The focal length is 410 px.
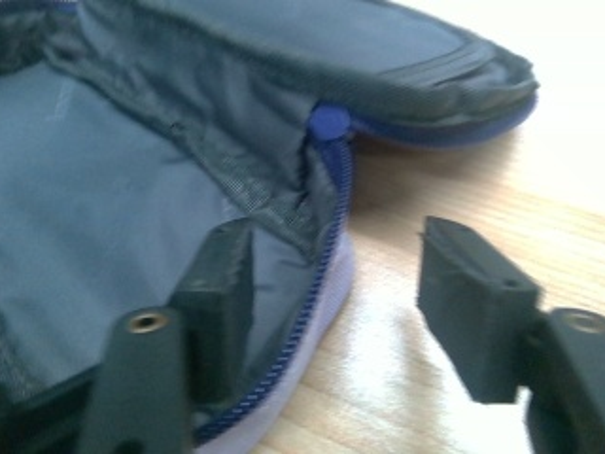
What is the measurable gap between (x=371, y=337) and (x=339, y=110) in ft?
0.225

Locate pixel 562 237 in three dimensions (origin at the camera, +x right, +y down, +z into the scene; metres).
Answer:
(0.086, 0.003, 0.136)

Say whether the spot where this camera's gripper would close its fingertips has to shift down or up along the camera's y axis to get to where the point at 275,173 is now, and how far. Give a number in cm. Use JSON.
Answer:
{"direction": "up", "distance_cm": 2.6}

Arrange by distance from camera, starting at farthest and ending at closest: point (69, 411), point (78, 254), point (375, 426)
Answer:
point (78, 254)
point (375, 426)
point (69, 411)

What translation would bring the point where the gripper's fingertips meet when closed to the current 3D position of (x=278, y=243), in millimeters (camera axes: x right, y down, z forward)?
(-17, -1, 25)

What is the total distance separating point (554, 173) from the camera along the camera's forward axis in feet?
0.489

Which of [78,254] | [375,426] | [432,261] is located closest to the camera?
[432,261]

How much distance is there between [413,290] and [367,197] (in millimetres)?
39

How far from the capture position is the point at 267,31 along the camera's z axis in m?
0.141

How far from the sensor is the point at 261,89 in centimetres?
13.7

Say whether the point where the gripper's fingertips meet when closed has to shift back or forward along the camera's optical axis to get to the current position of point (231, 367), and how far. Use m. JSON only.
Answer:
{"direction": "back", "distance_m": 0.041}

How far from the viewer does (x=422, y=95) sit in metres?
0.117

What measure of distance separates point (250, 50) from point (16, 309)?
0.113 m

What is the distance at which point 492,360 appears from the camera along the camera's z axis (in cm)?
7.3

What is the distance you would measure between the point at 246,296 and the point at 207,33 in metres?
0.109

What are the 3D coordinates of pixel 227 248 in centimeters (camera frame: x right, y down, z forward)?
(-1.5, 0.4, 8.4)

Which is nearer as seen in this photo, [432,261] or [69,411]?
[69,411]

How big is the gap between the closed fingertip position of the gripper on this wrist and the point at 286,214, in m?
0.035

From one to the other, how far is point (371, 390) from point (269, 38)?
115mm

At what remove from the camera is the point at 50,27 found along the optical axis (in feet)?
0.662

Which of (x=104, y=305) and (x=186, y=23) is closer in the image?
(x=104, y=305)

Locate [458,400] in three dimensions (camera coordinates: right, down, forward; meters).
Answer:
(0.043, 0.048, 0.114)

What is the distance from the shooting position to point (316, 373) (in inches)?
4.80

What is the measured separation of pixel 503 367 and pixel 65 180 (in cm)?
16.6

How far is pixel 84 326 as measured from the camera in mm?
126

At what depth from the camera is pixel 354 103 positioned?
4.61 inches

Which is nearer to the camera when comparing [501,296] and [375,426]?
[501,296]
